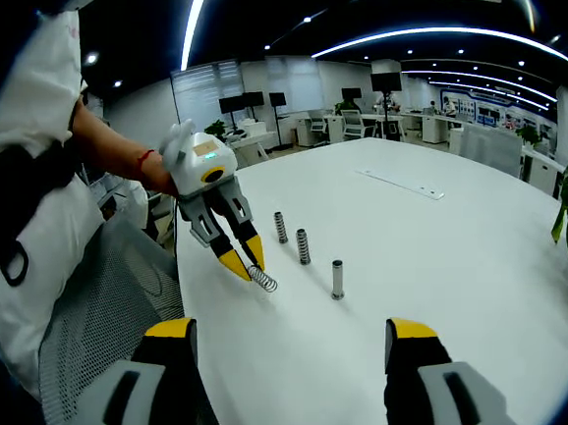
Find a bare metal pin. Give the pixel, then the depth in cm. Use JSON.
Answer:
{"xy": [337, 278], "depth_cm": 22.8}

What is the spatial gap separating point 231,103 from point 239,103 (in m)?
0.18

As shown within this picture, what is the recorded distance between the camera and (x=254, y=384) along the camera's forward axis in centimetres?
15.8

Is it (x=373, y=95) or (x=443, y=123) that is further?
(x=373, y=95)

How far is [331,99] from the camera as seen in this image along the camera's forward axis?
515.2cm

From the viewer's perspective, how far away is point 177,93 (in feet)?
11.87

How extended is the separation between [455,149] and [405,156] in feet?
6.51

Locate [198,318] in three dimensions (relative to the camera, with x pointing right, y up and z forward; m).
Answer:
(-0.122, -0.147, 0.247)

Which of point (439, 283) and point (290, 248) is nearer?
point (439, 283)

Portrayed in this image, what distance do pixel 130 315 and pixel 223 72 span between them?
5171 mm

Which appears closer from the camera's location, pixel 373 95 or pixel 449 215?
pixel 449 215

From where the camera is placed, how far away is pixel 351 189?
53.6cm

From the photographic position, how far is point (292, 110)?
486.6cm

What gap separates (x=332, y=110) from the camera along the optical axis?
485.6 centimetres

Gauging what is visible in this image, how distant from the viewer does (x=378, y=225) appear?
0.37 metres

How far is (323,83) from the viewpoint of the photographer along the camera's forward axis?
490.5 centimetres

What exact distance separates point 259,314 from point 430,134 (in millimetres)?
5681

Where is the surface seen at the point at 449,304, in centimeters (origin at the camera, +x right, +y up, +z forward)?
(21.2, -11.5, 18.2)
